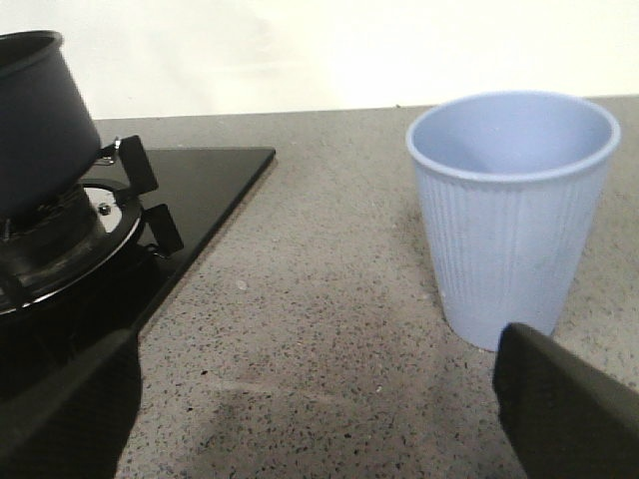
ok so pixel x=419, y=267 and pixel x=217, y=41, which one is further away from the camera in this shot pixel x=217, y=41
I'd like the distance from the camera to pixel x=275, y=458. 0.217 metres
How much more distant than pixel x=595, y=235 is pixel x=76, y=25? 0.267 metres
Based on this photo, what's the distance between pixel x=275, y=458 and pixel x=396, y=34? 0.403 metres
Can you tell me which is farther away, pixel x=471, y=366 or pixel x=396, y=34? pixel x=396, y=34
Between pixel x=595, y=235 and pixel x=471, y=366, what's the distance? 0.131 metres
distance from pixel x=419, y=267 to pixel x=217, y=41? 0.369 metres
